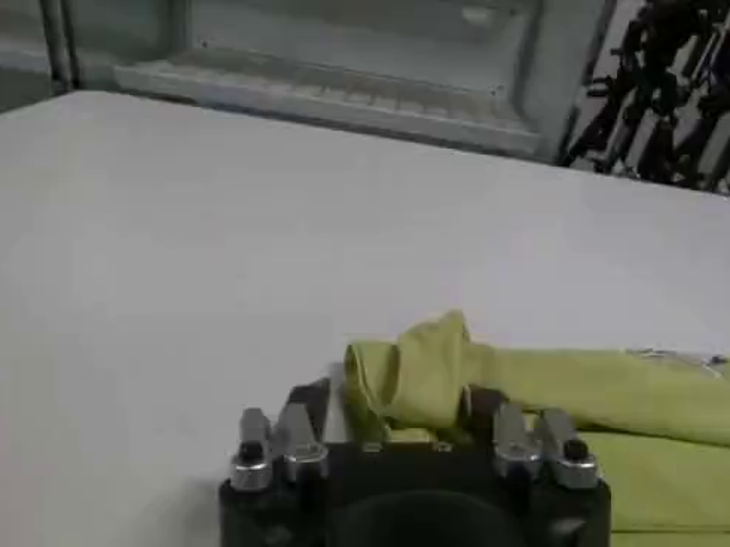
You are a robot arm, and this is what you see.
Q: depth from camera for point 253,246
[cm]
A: 30.4 cm from the camera.
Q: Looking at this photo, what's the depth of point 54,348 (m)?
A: Estimated at 0.213 m.
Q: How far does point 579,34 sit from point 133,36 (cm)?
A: Close to 91.5 cm.
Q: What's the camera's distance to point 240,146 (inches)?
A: 17.5 in or so.
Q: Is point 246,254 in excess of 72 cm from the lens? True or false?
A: false
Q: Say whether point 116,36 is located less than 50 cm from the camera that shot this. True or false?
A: false
